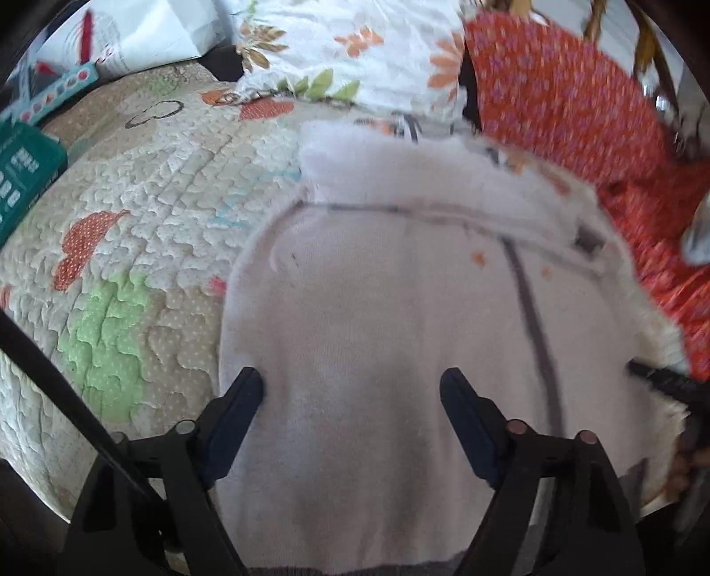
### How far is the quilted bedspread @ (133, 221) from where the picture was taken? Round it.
7 inches

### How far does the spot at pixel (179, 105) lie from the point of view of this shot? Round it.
12 inches

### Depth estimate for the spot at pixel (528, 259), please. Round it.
9 inches

